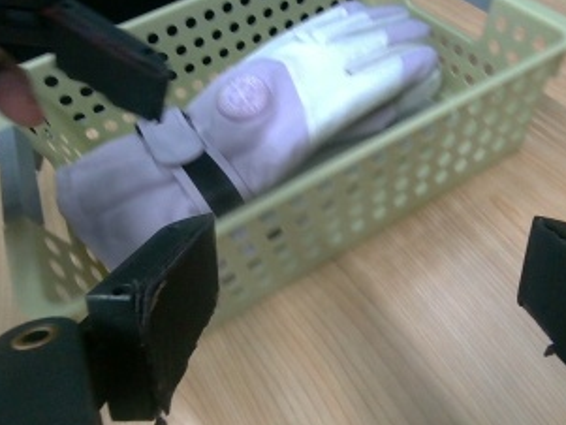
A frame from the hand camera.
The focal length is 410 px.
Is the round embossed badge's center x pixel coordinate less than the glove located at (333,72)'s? Yes.
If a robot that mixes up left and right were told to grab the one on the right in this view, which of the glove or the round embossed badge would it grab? The round embossed badge.
